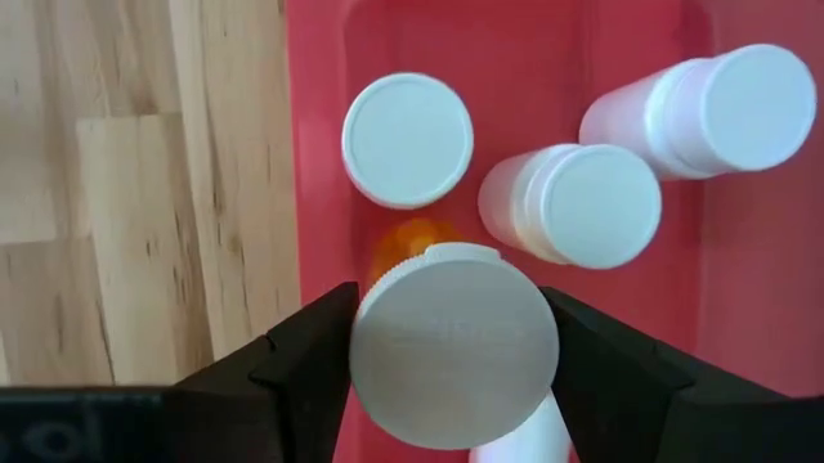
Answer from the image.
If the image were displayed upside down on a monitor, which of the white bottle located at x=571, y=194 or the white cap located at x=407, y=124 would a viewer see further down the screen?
the white cap
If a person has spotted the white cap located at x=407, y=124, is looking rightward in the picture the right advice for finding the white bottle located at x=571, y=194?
yes
